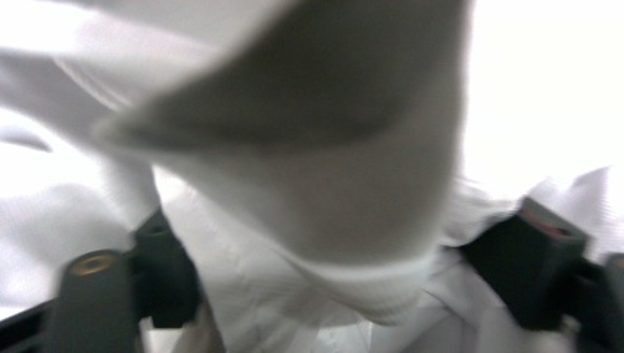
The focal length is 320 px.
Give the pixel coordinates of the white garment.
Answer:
(309, 221)

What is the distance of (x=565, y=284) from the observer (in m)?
0.072

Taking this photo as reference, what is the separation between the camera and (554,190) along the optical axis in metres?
0.094

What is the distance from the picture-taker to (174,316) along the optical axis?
7.4cm

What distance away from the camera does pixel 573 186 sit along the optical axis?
9.4 centimetres
